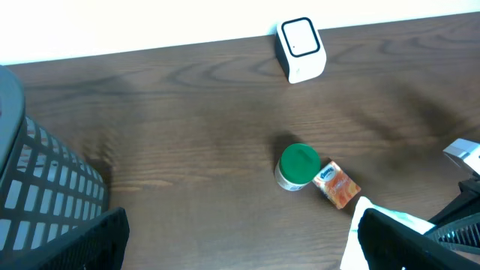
Prompt: How far does the arm still need to advance before the fingertips are even with the orange packet at (332, 180)? Give it in inches.
Response: Around 11.7 in.

Prompt: sideways move needed to align with the orange packet at (332, 180)? Give it in inches.
Response: Right: 6.6 in.

